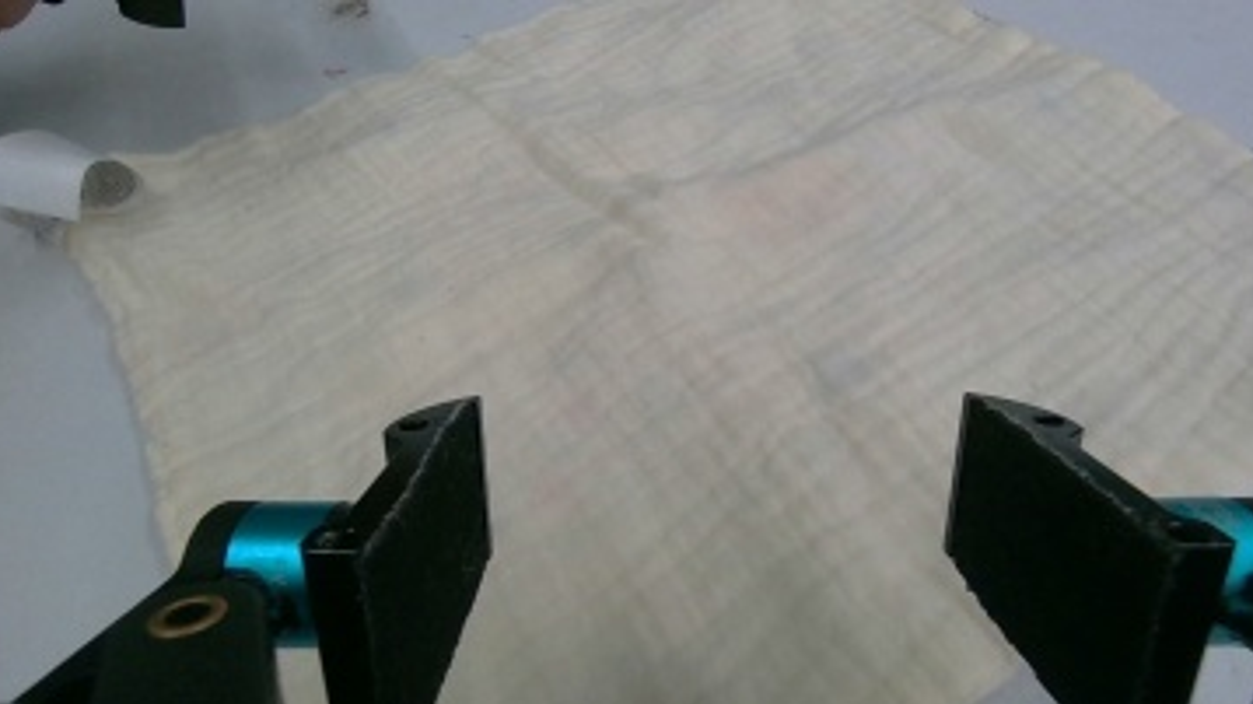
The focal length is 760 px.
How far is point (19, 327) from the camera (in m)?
0.228
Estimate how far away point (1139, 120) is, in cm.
22.3
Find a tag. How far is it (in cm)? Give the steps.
Location: (43, 176)
Edge pixels: (44, 219), (65, 137)
Span in the image = sqrt((65 - 44)^2 + (219 - 137)^2) = 85 px
Physical span ≈ 2.7 cm
Depth = focal length * physical span / span in the image = 760 * 2.7 / 85 = 24.1 cm
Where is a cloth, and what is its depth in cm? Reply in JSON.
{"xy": [722, 352], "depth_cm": 18.7}
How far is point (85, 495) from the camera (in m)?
0.186
